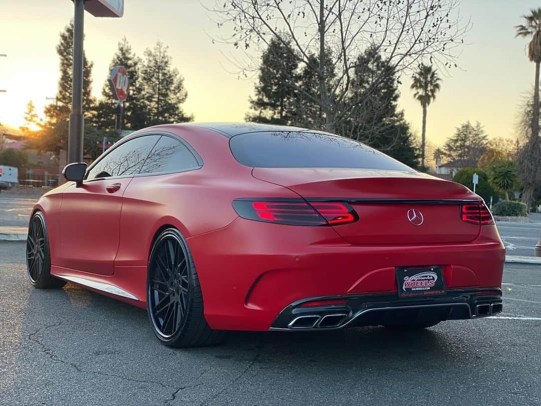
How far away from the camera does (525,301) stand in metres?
6.39

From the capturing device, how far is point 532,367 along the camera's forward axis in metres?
3.76

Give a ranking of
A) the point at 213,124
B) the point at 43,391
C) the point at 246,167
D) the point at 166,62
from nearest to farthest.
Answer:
the point at 43,391 → the point at 246,167 → the point at 213,124 → the point at 166,62

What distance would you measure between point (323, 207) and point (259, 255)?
43 cm

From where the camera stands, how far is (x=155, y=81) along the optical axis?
63781mm

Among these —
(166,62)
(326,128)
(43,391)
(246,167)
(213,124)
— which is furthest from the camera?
(166,62)

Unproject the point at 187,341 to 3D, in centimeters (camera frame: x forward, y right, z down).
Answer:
(382, -51, 85)

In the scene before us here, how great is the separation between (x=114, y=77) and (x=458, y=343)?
11.5 metres

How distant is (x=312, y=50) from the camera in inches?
589

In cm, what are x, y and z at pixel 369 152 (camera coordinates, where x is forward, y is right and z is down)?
(455, 72, -37)

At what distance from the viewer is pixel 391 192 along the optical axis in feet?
11.4

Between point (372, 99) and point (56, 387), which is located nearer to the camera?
point (56, 387)

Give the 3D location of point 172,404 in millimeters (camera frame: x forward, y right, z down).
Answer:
(2945, -462, 952)

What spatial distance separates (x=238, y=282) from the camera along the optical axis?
11.2 feet

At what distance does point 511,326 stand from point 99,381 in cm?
330

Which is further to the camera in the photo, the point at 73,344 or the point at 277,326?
the point at 73,344

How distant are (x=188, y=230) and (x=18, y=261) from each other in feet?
16.3

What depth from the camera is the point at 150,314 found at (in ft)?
13.6

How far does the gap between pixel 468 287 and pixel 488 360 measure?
23.9 inches

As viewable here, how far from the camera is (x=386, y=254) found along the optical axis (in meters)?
3.35

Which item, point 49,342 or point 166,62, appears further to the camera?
point 166,62

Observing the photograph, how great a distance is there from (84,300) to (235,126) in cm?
220

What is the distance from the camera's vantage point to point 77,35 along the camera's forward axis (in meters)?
10.8
